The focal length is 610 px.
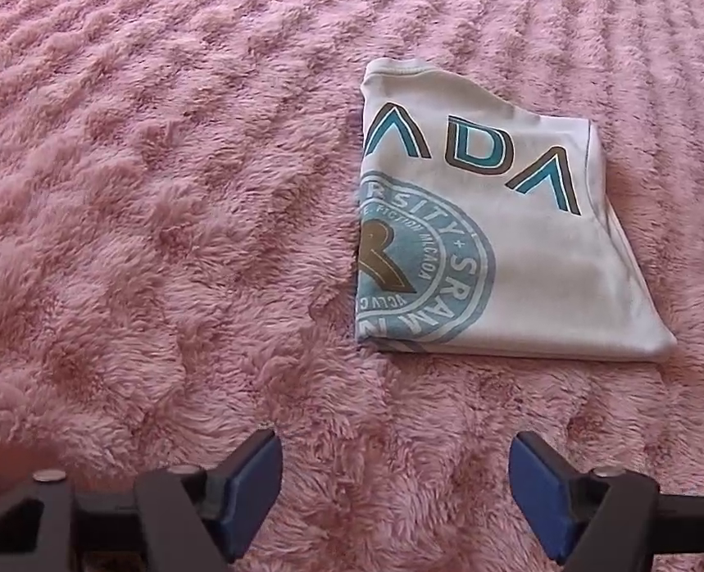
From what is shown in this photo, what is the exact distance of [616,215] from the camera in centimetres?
54.8

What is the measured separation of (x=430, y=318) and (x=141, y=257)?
21.3 cm

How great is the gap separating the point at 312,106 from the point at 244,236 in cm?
19.5

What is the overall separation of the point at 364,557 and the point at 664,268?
379 mm

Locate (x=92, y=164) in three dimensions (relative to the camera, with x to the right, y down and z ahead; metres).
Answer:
(-0.221, -0.103, 0.480)

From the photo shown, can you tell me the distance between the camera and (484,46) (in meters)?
0.737

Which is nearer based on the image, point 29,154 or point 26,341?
point 26,341

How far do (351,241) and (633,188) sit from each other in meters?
0.316

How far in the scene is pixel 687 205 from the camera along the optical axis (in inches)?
22.84

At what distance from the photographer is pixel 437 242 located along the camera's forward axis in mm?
466

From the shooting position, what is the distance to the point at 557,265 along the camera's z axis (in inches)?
18.71

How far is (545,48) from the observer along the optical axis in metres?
0.762

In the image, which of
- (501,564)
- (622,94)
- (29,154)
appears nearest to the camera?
(501,564)

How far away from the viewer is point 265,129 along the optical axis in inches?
21.47

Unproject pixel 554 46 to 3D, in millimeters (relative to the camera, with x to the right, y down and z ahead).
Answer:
(274, -333, 767)

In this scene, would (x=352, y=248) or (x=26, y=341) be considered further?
(x=352, y=248)

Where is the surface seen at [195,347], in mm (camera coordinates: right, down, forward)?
(-102, 40, 391)

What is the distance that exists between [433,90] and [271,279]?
0.295 m

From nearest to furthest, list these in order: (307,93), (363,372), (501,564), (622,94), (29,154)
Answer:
(501,564)
(363,372)
(29,154)
(307,93)
(622,94)

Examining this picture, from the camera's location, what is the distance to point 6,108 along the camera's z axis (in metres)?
0.517

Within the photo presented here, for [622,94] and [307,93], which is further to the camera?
[622,94]

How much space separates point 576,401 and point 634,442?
0.170ft

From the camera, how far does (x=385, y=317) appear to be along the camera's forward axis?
0.415 meters
